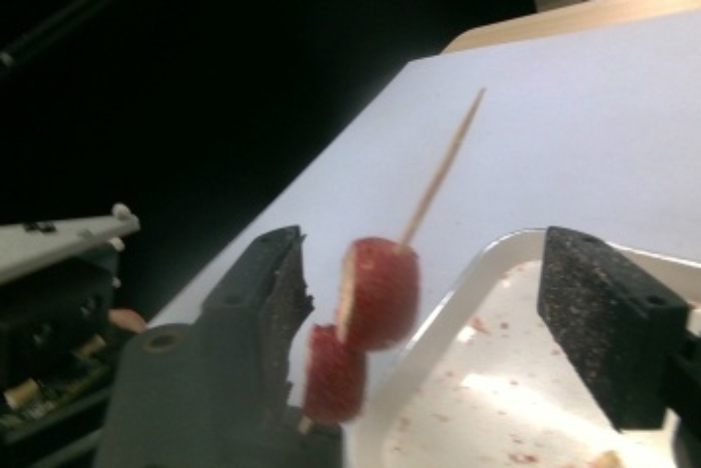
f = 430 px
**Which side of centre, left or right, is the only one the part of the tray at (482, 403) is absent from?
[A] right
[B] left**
B

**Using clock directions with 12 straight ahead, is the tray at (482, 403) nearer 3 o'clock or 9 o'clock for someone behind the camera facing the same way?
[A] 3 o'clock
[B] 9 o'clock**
A

